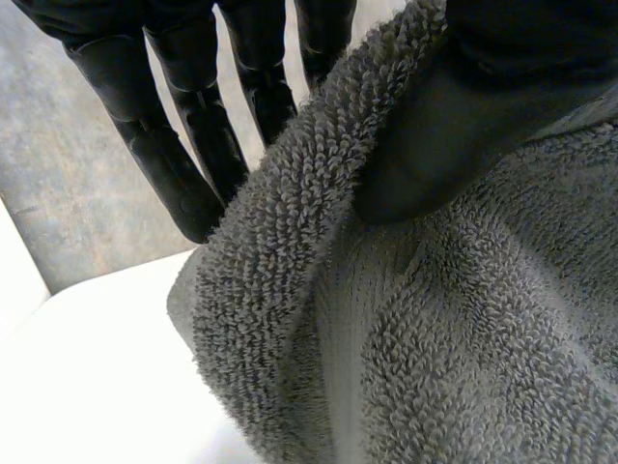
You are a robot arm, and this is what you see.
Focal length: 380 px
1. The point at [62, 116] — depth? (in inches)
21.7 in
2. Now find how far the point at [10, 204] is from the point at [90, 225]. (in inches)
4.5 in
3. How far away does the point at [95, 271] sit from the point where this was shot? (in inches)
24.4 in
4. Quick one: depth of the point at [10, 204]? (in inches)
22.4 in
